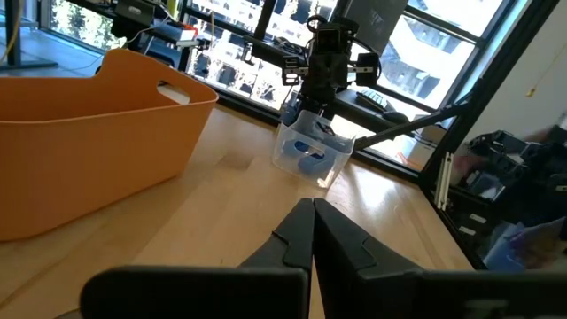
Q1. How do the spot at 132,80 and the spot at 163,228 compare, which is closer to the camera?
A1. The spot at 163,228

Q2. Is the spot at 492,68 located more distant from the camera compared to the spot at 188,168? Reply YES or NO.
A2. YES

Q3. What's the camera depth reading for the spot at 73,268? (Unit: centimeters)
A3. 25 centimetres

